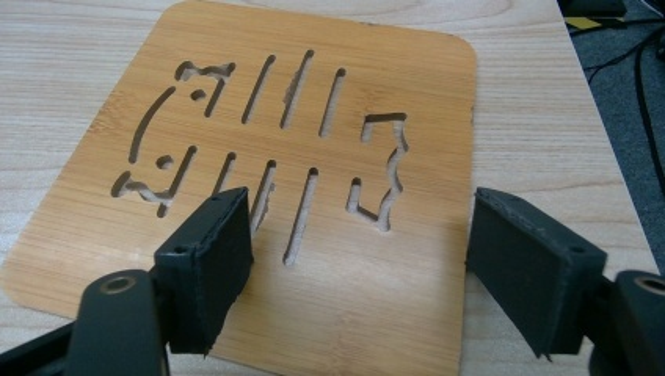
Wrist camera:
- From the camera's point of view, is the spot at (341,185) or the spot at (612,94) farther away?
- Ranking the spot at (612,94) and the spot at (341,185) by depth, the farther comes out as the spot at (612,94).
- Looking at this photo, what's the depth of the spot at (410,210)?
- The spot at (410,210) sits 0.112 m from the camera.
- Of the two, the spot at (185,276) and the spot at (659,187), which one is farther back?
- From the camera's viewpoint, the farther of the spot at (185,276) and the spot at (659,187) is the spot at (659,187).
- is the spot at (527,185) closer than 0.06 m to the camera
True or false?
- False.
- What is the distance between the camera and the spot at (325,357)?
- The spot at (325,357) has a depth from the camera of 0.093 m.
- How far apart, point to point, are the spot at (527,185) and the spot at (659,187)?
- From the spot at (527,185) to the spot at (659,187) it is 0.943 m.
